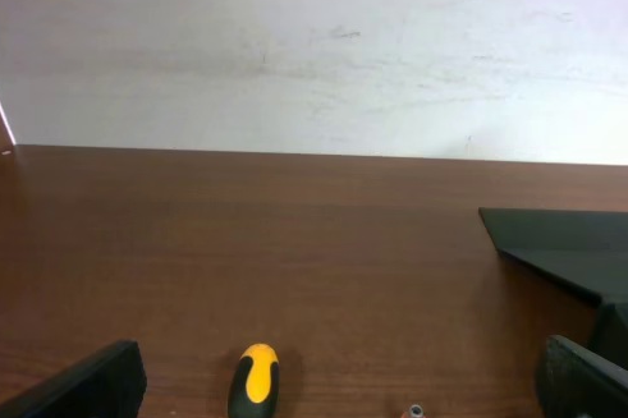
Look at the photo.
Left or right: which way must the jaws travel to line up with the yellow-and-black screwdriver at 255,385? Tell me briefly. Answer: Looks like left.
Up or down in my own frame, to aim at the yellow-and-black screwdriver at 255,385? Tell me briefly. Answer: I'd say down.
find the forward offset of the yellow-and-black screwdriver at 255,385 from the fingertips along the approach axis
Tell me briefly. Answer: Roughly 10.7 cm.
